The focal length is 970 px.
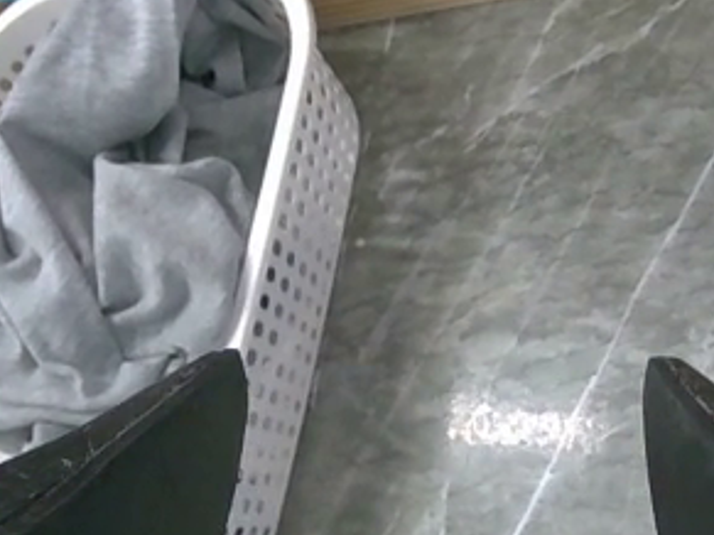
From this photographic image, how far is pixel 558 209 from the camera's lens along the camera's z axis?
0.418 meters

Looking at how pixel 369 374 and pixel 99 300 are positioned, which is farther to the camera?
pixel 369 374

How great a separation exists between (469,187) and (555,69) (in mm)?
69

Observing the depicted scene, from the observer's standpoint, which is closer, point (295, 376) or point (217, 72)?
point (295, 376)

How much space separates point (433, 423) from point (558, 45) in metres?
0.186

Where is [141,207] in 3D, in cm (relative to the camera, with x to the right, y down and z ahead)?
(-8.4, -2.4, 39.2)

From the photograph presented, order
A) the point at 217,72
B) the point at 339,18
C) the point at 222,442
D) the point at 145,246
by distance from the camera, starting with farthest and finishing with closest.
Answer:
1. the point at 339,18
2. the point at 217,72
3. the point at 145,246
4. the point at 222,442

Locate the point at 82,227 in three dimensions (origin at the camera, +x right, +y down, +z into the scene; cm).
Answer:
(-11.0, -1.7, 40.7)

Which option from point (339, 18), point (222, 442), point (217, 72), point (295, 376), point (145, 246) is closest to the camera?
point (222, 442)

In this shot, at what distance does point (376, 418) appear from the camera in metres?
0.432

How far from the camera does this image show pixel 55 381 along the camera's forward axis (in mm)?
389

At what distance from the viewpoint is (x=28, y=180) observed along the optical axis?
405 millimetres

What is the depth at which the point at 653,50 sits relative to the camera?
419 millimetres

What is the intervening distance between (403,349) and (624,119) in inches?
5.60

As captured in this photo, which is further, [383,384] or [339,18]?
[339,18]

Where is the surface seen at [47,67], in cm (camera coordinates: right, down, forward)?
(-12.8, -8.3, 41.8)

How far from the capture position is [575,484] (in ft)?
1.223

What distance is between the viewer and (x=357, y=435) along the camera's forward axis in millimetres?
434

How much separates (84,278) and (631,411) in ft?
0.726

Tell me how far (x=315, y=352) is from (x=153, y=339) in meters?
0.086

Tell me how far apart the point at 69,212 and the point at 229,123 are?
9.2 cm

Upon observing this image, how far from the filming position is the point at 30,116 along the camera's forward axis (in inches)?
16.29

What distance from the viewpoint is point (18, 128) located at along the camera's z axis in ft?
1.358
